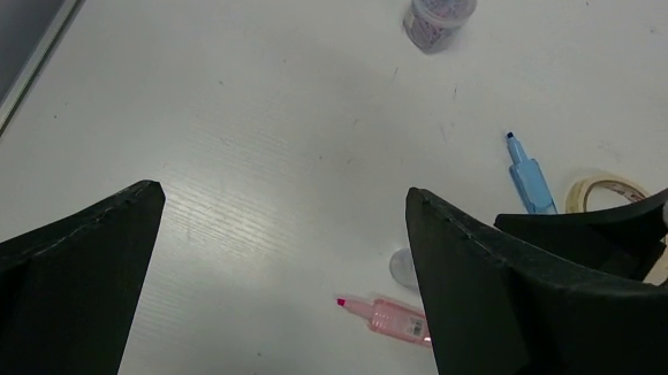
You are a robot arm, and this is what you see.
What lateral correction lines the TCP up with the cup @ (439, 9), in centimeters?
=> That's 13.5 centimeters right.
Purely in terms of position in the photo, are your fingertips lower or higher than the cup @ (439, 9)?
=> In the photo, the fingertips appear lower than the cup @ (439, 9).
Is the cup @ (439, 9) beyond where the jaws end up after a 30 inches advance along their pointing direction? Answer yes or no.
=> No.
